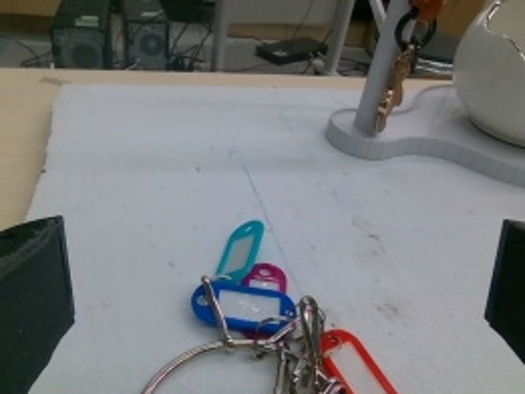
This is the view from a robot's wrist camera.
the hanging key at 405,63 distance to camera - 299 millimeters.
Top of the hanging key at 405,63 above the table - 81 millimeters.
